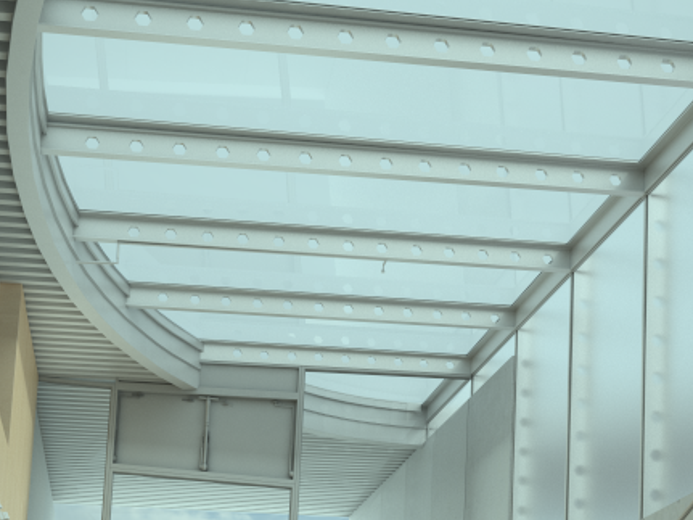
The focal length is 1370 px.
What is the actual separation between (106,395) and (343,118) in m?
5.75

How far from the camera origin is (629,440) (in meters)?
10.5

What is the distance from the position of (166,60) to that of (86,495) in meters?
6.31

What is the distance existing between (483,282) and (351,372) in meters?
2.55

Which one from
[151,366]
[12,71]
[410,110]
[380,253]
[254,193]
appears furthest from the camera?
[151,366]

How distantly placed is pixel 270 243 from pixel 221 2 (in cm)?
353

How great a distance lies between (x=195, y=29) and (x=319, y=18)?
79cm

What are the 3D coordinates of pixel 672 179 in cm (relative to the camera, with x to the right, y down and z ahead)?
(240, -56, 1045)

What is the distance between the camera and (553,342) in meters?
12.8

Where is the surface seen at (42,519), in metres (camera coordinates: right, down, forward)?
(-3.18, 2.65, 14.22)

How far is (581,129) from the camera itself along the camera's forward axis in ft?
34.3

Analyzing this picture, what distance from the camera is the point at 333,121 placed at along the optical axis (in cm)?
1032

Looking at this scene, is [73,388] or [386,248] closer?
[386,248]

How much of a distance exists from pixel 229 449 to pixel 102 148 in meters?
5.40

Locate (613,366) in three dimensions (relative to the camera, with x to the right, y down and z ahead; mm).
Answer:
(2144, 833, 11084)

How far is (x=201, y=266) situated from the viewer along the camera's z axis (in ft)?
42.9

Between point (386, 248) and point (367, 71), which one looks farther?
point (386, 248)

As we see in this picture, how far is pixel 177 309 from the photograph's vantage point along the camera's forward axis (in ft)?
44.5

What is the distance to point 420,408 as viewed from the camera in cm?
1542

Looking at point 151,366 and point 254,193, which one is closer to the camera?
point 254,193

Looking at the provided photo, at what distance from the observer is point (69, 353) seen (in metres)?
14.0

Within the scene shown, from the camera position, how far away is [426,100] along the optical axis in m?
10.0

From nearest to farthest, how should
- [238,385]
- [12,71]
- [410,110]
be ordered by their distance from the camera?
[12,71] → [410,110] → [238,385]
